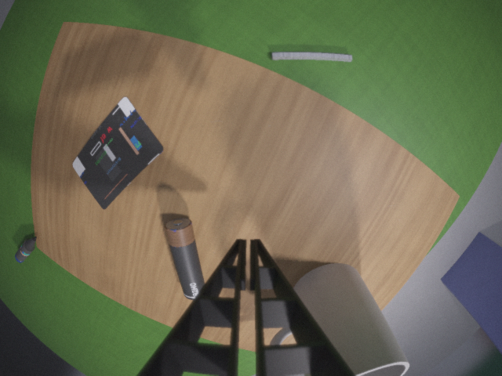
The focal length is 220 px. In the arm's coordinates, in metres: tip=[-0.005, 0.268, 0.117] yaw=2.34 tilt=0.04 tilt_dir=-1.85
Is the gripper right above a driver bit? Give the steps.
Driver bit: pixel (311, 56)
Where the gripper would land: (250, 202)
Error right in the image ≈ 0.039 m
Error up in the image ≈ 0.105 m
Image right, in the arm's axes = (cos(yaw), sin(yaw)) = (cos(2.34), sin(2.34)) = (-0.696, 0.718)
Image up, in the arm's axes = (-sin(yaw), cos(yaw)) = (-0.718, -0.696)
Move = error right × image right + error up × image up = 0.039 × (-0.696, 0.718) + 0.105 × (-0.718, -0.696) = (-0.103, -0.045) m
Target = tip + move = (-0.005, 0.268) + (-0.103, -0.045) = (-0.108, 0.223) m
Distance to move = √((-0.103)² + (-0.045)²) = 0.112 m
Lined up (within 0.02 m)? 0.112 ≥ 0.02, so no
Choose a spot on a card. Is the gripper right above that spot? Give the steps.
Card: pixel (116, 153)
Where the gripper would land: (250, 202)
Error right in the image ≈ -0.106 m
Error up in the image ≈ 0.037 m
Image right, in the arm's axes = (cos(yaw), sin(yaw)) = (cos(2.34), sin(2.34)) = (-0.696, 0.718)
Image up, in the arm's axes = (-sin(yaw), cos(yaw)) = (-0.718, -0.696)
Move = error right × image right + error up × image up = -0.106 × (-0.696, 0.718) + 0.037 × (-0.718, -0.696) = (0.047, -0.102) m
Target = tip + move = (-0.005, 0.268) + (0.047, -0.102) = (0.042, 0.166) m
Distance to move = √(0.047² + (-0.102)²) = 0.112 m
Lined up (within 0.02 m)? 0.112 ≥ 0.02, so no
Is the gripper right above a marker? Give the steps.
Marker: pixel (25, 249)
Where the gripper would land: (250, 202)
Error right in the image ≈ -0.294 m
Error up in the image ≈ -0.075 m
Image right, in the arm's axes = (cos(yaw), sin(yaw)) = (cos(2.34), sin(2.34)) = (-0.696, 0.718)
Image up, in the arm's axes = (-sin(yaw), cos(yaw)) = (-0.718, -0.696)
Move = error right × image right + error up × image up = -0.294 × (-0.696, 0.718) + (-0.075) × (-0.718, -0.696) = (0.258, -0.159) m
Target = tip + move = (-0.005, 0.268) + (0.258, -0.159) = (0.253, 0.109) m
Distance to move = √(0.258² + (-0.159)²) = 0.303 m
Lined up (within 0.02 m)? 0.303 ≥ 0.02, so no
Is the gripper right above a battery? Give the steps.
Battery: pixel (185, 255)
Where the gripper would land: (250, 202)
Error right in the image ≈ -0.047 m
Error up in the image ≈ -0.037 m
Image right, in the arm's axes = (cos(yaw), sin(yaw)) = (cos(2.34), sin(2.34)) = (-0.696, 0.718)
Image up, in the arm's axes = (-sin(yaw), cos(yaw)) = (-0.718, -0.696)
Move = error right × image right + error up × image up = -0.047 × (-0.696, 0.718) + (-0.037) × (-0.718, -0.696) = (0.059, -0.008) m
Target = tip + move = (-0.005, 0.268) + (0.059, -0.008) = (0.054, 0.260) m
Distance to move = √(0.059² + (-0.008)²) = 0.060 m
Lined up (within 0.02 m)? 0.060 ≥ 0.02, so no
